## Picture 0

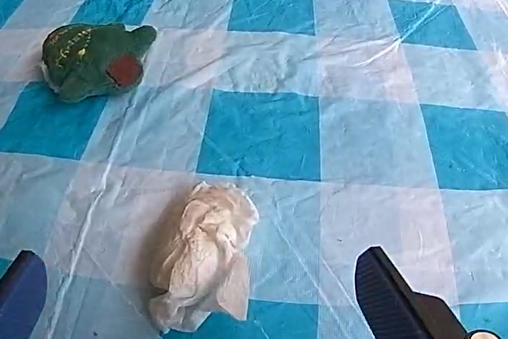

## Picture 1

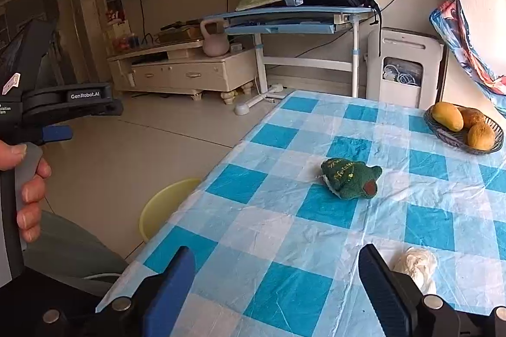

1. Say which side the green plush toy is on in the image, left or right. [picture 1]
right
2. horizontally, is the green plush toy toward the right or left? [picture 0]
left
